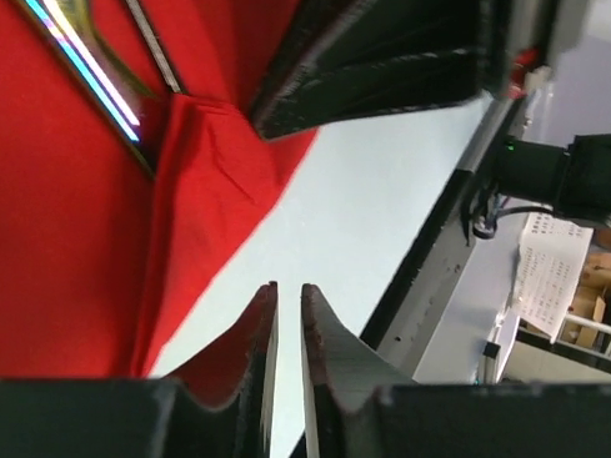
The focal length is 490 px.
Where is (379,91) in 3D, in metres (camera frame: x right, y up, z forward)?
(0.026, 0.049, 0.176)

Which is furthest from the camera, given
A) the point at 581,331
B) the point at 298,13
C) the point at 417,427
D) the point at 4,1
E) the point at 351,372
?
the point at 581,331

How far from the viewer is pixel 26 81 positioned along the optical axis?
0.12 metres

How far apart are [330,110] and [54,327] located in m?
0.12

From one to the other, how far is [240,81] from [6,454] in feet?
0.53

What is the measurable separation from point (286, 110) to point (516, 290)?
98.3cm

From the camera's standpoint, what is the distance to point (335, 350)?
0.308ft

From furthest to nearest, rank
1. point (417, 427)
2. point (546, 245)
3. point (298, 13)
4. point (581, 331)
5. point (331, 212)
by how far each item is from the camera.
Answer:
point (581, 331) > point (546, 245) > point (331, 212) > point (298, 13) > point (417, 427)

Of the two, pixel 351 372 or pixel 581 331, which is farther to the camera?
pixel 581 331

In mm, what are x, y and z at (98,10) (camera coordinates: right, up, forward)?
(-55, 58, 127)

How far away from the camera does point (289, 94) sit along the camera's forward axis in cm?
16.9

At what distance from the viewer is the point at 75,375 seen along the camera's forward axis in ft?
0.48

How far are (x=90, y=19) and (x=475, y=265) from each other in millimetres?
566

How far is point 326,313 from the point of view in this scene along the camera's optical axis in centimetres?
11.9

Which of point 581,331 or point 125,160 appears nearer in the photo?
point 125,160

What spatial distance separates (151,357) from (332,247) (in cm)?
13.5

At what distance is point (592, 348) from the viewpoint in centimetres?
404.4

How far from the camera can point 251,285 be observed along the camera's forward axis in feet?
0.71

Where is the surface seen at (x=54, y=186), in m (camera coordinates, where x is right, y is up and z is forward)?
(-0.068, 0.011, 0.129)

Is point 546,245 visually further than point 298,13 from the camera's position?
Yes

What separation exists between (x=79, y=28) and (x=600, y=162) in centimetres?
48.3

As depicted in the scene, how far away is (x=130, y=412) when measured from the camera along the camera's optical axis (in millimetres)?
33

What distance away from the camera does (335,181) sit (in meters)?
0.26
